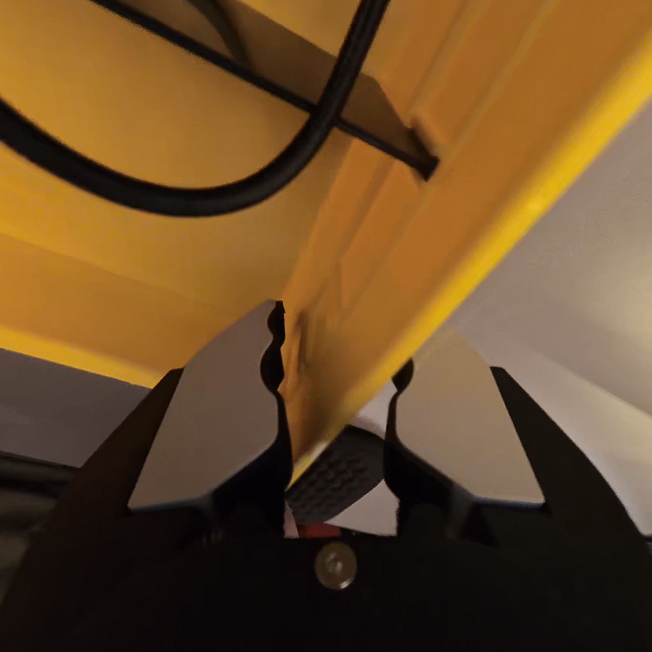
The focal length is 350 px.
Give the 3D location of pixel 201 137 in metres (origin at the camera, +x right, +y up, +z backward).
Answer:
(-0.049, 0.075, -0.140)

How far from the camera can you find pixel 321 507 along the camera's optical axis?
0.338 m

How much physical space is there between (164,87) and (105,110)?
0.088ft

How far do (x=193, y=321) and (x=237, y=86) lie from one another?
11.2 cm

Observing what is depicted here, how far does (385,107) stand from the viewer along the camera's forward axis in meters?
0.094

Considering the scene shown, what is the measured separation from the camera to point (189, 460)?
0.233 ft

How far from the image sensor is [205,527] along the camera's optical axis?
0.065 meters

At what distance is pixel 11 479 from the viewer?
38.8 centimetres

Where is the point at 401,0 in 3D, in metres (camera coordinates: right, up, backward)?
(0.024, 0.102, -0.107)

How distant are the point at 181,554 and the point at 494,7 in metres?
0.111

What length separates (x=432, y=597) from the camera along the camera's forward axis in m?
0.047

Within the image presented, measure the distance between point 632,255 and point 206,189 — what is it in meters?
0.197

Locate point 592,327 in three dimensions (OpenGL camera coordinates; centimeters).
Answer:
(15.3, -0.1, -19.1)

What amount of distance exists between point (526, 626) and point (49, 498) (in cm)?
50.1

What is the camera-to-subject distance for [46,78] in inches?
5.16

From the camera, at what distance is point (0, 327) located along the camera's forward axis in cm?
15.0

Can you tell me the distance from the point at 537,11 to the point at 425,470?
81 millimetres

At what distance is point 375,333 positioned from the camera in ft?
0.264
